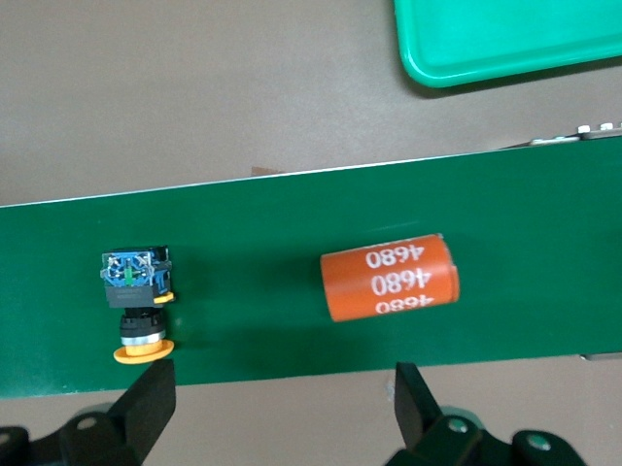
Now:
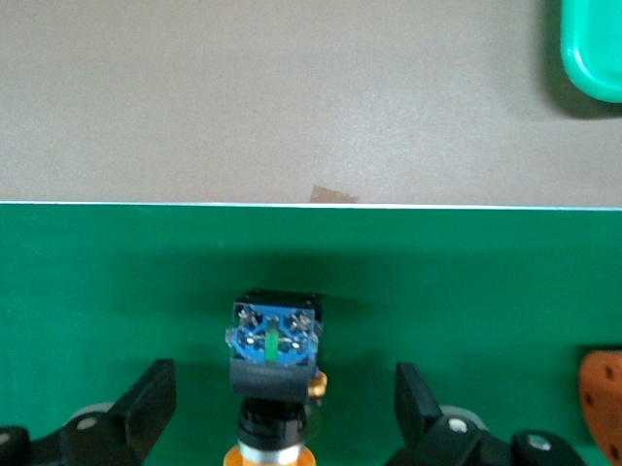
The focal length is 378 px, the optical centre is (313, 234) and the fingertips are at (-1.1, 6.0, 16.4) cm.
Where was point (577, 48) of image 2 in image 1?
[410, 53]
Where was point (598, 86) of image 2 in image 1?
[426, 78]
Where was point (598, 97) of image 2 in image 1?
[428, 85]
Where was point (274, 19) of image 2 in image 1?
[207, 50]
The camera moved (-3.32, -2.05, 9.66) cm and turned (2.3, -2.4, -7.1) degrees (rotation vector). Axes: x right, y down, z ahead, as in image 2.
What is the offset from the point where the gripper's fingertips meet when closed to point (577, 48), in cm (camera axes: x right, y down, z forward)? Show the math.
In image 1: (410, 53)
Lens distortion: small
Without the rotation = (410, 53) rotated by (-2.3, 2.4, 7.1) degrees = (446, 83)
Shift in x = 446 - 577 = -131 px
Pixels from centre = 446 - 313 = 133 px
Depth = (focal length * move right - pixels from centre * move ahead) / shift = (378 * (-3.32) - 133 * 9.66) / (-131) = (-1254.96 - 1284.78) / (-131) = -2539.74 / (-131) = 19.4 cm
Right of the camera ≈ 13.8 cm
Down from the camera ≈ -9.8 cm
From the fingertips = (right, down, depth) - fingertips = (13.8, -9.8, 19.4) - (-1.1, 6.0, 16.4) = (14.9, -15.8, 3.0) cm
Between the fingers? no
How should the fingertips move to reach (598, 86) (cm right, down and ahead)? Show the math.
In image 1: (426, 78)
Lens distortion: small
Without the rotation = (426, 78) rotated by (-2.3, 2.4, 7.1) degrees = (459, 109)
Shift in x = 459 - 598 = -139 px
Pixels from centre = 459 - 313 = 146 px
Depth = (focal length * move right - pixels from centre * move ahead) / shift = (378 * (-3.32) - 146 * 9.66) / (-139) = (-1254.96 - 1410.36) / (-139) = -2665.32 / (-139) = 19.2 cm
Right of the camera ≈ 14.7 cm
Down from the camera ≈ -7.6 cm
From the fingertips = (right, down, depth) - fingertips = (14.7, -7.6, 19.2) - (-1.1, 6.0, 16.4) = (15.8, -13.6, 2.8) cm
Between the fingers? no
